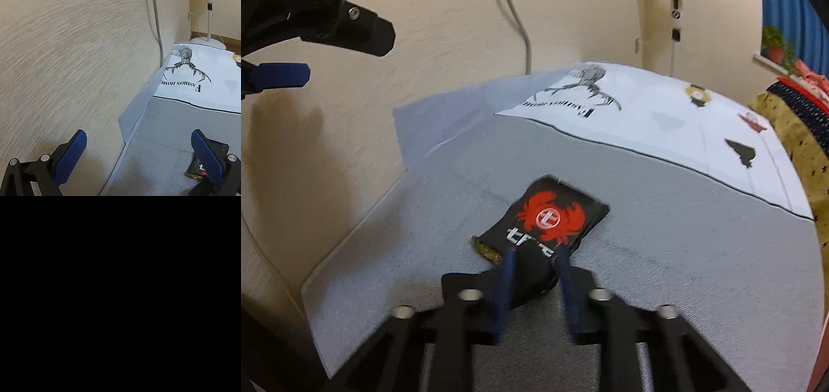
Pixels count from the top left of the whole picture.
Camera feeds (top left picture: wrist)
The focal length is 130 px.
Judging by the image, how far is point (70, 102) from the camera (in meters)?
0.130

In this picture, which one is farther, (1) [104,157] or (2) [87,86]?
(1) [104,157]

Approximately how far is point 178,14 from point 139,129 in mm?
575

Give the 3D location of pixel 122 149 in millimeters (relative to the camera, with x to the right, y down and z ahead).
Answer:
(2, 107, 259)

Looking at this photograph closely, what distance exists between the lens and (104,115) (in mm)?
185

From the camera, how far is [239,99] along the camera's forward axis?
0.249 m

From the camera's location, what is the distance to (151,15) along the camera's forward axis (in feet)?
0.817

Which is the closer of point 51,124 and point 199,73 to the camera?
point 51,124

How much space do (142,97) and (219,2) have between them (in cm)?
144.4

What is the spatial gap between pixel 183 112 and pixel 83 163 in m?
0.243

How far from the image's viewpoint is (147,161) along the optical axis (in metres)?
0.230

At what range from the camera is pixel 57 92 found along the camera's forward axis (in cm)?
11.3

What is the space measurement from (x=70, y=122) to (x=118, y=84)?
0.098m

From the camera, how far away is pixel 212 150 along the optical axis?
0.221 feet

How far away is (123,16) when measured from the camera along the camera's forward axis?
0.555 ft

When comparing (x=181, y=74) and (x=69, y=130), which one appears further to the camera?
(x=181, y=74)

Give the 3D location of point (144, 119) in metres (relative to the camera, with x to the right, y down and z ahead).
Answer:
(0.054, 0.048, 0.296)

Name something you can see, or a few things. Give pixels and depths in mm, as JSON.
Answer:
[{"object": "wall", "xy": [54, 50], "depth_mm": 100}, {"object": "grey floor mat", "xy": [166, 125], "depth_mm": 272}]
